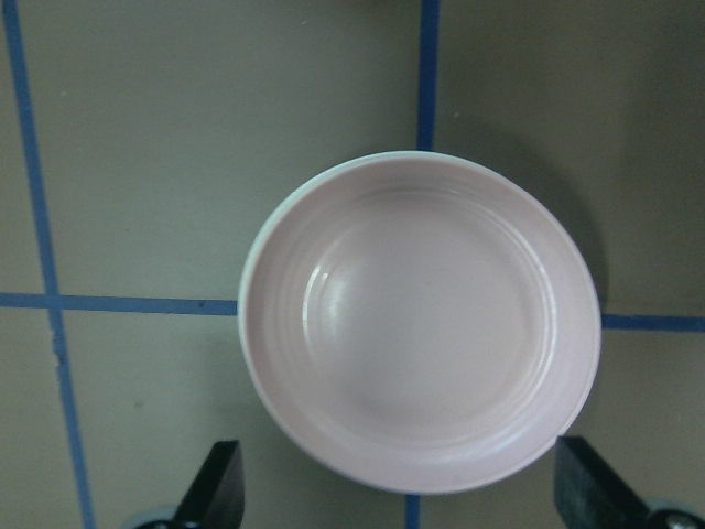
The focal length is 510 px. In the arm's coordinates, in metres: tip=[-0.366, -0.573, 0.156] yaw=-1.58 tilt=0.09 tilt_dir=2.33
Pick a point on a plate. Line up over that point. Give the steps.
Plate: at (420, 322)
Going straight down, the gripper lands at: (394, 312)
Offset right in the image ≈ 0.016 m
Offset up in the image ≈ -0.007 m
Image right, in the arm's axes = (cos(yaw), sin(yaw)) = (cos(-1.58), sin(-1.58)) = (-0.009, -1.000)
Image up, in the arm's axes = (-sin(yaw), cos(yaw)) = (1.000, -0.009)
Move = offset right × image right + offset up × image up = 0.016 × (-0.009, -1.000) + (-0.007) × (1.000, -0.009) = (-0.007, -0.016) m
New position = tip + move = (-0.366, -0.573) + (-0.007, -0.016) = (-0.373, -0.589) m
Length of the move = √((-0.007)² + (-0.016)²) = 0.017 m
Lined up before moving (within 0.02 m)? 0.017 < 0.02, so yes
